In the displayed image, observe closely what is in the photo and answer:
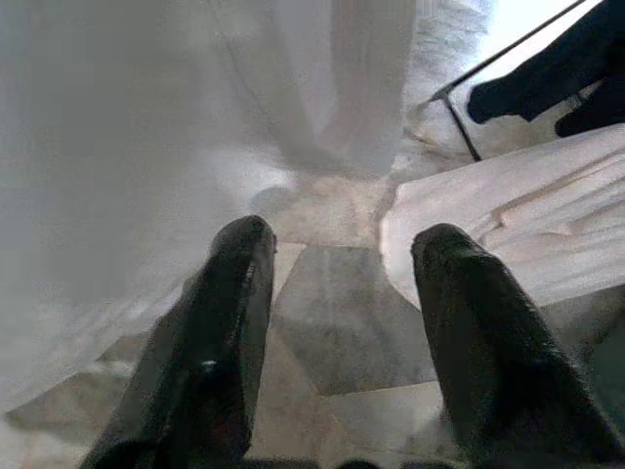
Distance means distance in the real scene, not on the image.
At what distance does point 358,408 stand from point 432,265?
76.7 centimetres

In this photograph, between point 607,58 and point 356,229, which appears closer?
point 607,58

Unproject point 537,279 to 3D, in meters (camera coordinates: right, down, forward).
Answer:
(0.375, 0.082, 0.655)

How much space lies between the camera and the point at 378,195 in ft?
3.03

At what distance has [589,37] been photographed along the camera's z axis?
1.593 ft

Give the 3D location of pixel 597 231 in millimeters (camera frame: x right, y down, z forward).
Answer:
(410, 1, 567)

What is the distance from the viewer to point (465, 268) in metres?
0.07

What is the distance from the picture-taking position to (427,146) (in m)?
1.04

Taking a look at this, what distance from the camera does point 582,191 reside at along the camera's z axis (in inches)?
19.47

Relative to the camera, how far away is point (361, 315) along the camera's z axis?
0.82m

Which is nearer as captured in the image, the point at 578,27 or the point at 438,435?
the point at 578,27

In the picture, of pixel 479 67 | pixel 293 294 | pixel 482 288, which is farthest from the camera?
pixel 479 67

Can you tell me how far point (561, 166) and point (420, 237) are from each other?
50.3cm

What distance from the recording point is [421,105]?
107.9 centimetres

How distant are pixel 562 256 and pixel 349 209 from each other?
41.5 cm

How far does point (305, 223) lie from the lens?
823 mm

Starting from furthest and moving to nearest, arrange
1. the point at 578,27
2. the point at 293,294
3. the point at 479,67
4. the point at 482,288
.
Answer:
1. the point at 479,67
2. the point at 293,294
3. the point at 578,27
4. the point at 482,288

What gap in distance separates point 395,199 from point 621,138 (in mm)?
353

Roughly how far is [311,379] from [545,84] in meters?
0.61

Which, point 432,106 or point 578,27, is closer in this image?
point 578,27

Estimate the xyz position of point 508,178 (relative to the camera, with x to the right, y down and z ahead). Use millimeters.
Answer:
(273, -73, 549)

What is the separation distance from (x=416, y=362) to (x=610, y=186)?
1.712 feet

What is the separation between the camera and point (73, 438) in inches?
22.47
